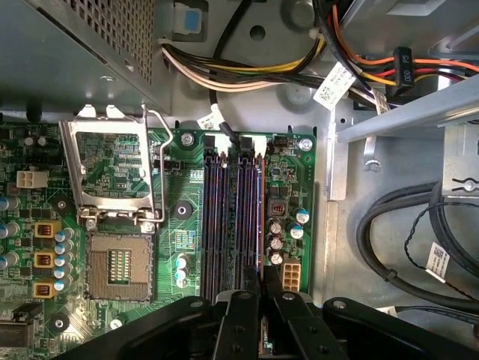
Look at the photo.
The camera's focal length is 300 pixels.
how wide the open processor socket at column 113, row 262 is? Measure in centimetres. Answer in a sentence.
The open processor socket at column 113, row 262 is roughly 4.1 cm across.

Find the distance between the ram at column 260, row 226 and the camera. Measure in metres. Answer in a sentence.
The ram at column 260, row 226 sits 0.172 m from the camera.

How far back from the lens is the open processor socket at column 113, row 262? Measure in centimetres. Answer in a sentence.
The open processor socket at column 113, row 262 is at a depth of 18.4 cm.

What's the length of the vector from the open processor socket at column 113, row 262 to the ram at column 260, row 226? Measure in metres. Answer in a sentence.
The actual distance between the open processor socket at column 113, row 262 and the ram at column 260, row 226 is close to 0.095 m.

